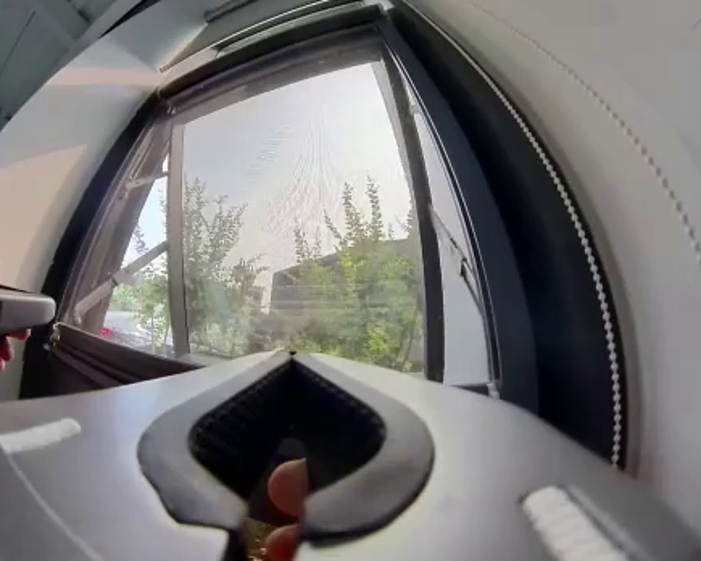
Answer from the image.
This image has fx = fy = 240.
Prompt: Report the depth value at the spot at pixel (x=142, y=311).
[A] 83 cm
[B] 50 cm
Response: B

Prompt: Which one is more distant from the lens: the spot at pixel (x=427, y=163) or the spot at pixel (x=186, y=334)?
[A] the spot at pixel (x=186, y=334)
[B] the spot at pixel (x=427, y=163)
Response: A

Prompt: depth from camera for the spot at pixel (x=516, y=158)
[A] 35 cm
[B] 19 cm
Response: B

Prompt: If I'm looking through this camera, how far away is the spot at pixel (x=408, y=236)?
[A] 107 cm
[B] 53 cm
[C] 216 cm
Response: B

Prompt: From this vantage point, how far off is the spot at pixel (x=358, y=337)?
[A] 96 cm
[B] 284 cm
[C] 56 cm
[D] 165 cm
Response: C

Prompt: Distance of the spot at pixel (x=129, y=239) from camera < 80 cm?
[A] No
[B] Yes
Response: B

